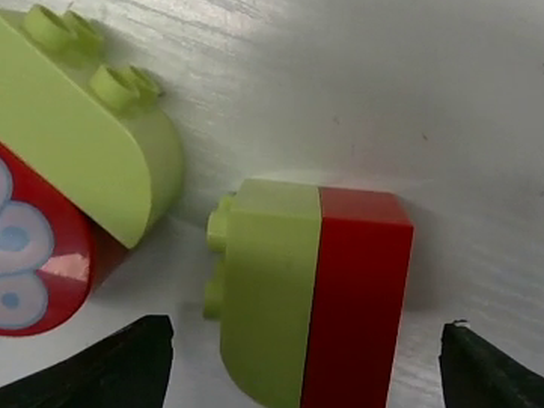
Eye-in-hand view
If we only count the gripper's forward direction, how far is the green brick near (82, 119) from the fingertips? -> 0.4in
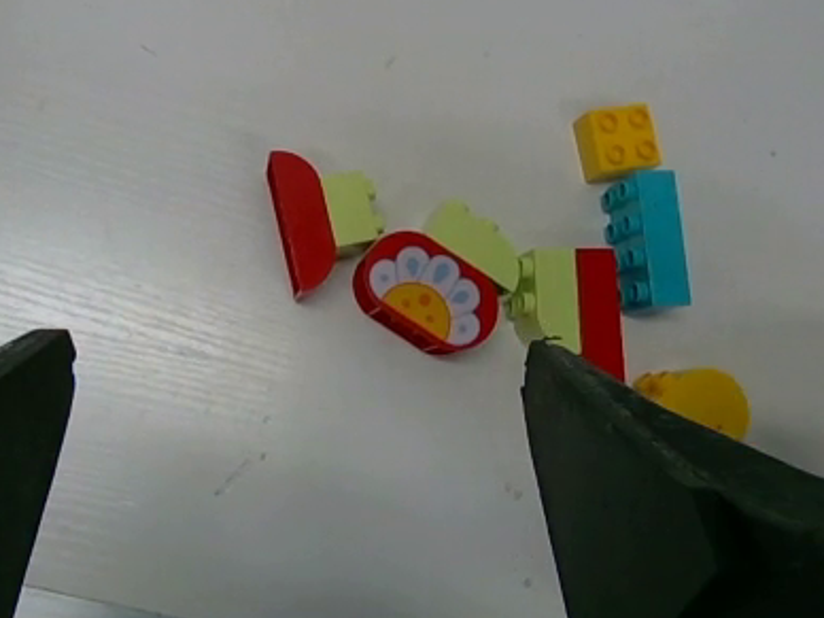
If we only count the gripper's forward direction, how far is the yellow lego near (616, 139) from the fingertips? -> 8.5in
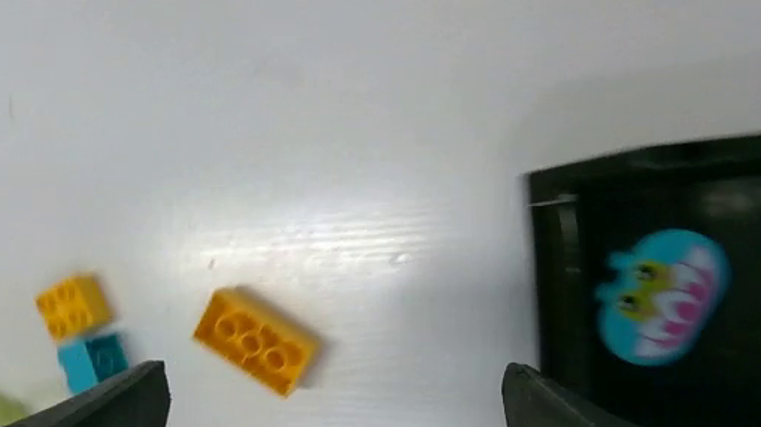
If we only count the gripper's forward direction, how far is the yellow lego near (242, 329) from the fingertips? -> 4.4in
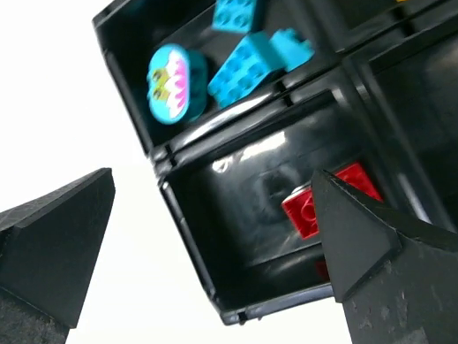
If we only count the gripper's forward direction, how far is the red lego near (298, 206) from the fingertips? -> 1.8in
